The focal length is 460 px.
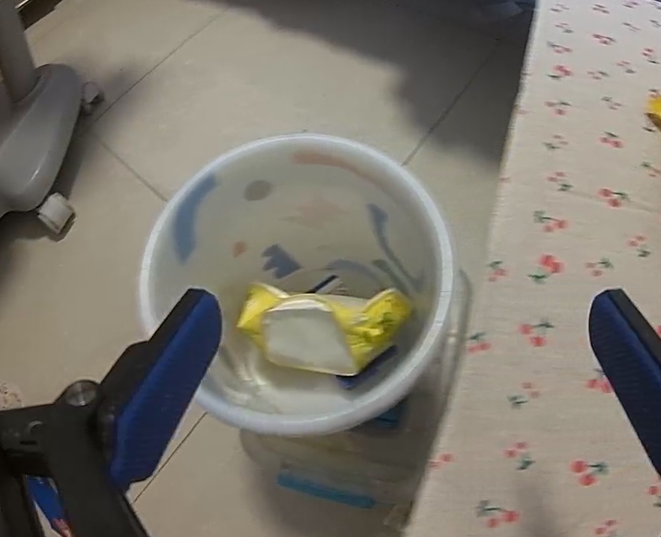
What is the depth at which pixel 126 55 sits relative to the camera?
905 millimetres

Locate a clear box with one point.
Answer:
[341, 469]

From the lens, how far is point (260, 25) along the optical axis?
2.817ft

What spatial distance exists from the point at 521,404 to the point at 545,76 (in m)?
0.226

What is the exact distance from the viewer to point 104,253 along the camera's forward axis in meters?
0.674

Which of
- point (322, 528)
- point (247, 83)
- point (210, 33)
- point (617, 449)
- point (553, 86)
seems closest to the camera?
point (617, 449)

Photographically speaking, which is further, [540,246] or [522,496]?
[540,246]

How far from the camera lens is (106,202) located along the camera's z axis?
718mm

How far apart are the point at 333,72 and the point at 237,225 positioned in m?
0.521

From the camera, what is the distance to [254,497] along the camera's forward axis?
493 millimetres

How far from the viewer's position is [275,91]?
29.87 inches

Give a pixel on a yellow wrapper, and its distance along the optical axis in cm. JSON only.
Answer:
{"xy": [326, 323], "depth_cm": 34.5}

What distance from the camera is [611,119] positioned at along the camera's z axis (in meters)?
0.253

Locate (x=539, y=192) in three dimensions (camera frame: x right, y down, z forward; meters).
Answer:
(0.120, -0.041, 0.243)

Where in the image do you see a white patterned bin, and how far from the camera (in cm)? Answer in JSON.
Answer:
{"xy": [176, 222], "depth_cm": 28.6}

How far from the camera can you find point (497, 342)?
0.703 feet

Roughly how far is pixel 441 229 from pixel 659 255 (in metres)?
0.129

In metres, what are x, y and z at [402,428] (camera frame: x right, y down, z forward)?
(0.057, 0.142, 0.383)

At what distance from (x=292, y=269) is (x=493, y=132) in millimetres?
405

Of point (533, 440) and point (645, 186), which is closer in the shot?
point (533, 440)
